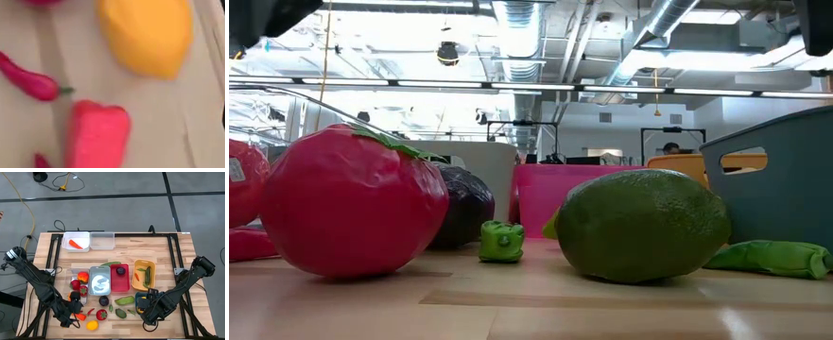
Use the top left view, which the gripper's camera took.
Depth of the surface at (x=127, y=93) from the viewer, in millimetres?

246mm

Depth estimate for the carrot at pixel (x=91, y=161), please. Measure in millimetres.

204mm

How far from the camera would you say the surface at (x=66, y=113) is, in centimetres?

23.5cm

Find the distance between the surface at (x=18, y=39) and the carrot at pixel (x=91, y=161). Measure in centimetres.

9.6cm

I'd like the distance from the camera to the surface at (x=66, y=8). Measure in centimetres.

24.5cm

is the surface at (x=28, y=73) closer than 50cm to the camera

Yes

